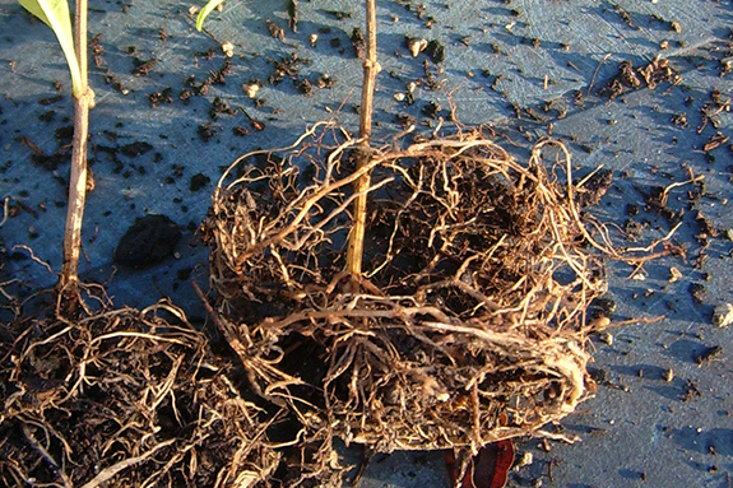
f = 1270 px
depth of the red fallen leaf at pixel column 479, row 469:
12 inches
depth of the dry brown root at pixel column 54, row 426:
11 inches
true distance the red fallen leaf at pixel column 479, row 469 to the dry brown root at pixel column 54, row 426:
4 inches
